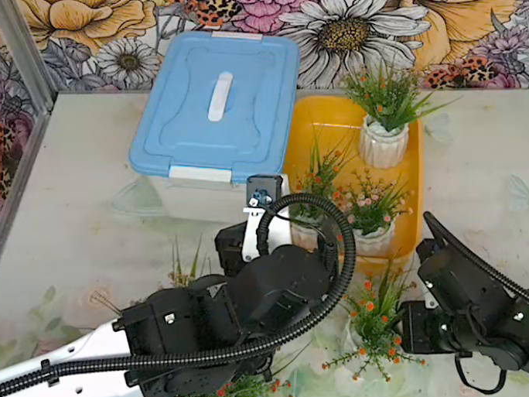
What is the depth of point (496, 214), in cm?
106.3
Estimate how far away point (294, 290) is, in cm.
47.5
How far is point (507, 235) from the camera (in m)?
1.033
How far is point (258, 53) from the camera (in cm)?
106.4
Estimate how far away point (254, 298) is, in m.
0.477
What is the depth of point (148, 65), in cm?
123.2
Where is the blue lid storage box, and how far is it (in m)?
(218, 108), 0.968 m
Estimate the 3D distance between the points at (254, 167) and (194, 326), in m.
0.425
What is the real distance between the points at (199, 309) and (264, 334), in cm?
6.4
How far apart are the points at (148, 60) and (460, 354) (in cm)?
85.0
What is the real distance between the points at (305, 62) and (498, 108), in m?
0.417
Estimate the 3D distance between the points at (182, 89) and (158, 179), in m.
0.169
